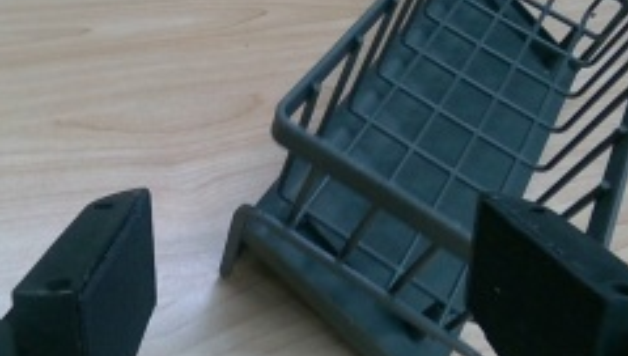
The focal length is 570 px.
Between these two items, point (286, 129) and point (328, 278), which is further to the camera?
point (328, 278)

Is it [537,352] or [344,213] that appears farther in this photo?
[344,213]

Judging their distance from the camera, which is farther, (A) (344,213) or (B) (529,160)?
(B) (529,160)

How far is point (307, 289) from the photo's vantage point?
20.6 centimetres

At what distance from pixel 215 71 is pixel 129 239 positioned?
0.214 metres

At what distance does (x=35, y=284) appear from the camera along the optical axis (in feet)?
0.227

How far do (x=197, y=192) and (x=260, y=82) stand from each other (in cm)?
7.6

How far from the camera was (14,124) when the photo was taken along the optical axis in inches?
9.47

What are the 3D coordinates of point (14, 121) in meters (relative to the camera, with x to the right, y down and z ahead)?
(-0.133, -0.025, 0.242)

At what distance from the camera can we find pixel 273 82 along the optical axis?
0.296m

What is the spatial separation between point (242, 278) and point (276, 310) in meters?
0.019

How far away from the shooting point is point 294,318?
22.9cm

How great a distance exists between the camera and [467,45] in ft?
0.979

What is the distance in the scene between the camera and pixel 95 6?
0.293 metres

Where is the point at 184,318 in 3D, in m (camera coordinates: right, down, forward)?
(-0.051, 0.055, 0.216)

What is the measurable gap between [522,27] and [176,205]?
20.6 centimetres

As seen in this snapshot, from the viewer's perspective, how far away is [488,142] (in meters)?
0.267

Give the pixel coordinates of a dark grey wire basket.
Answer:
(477,108)
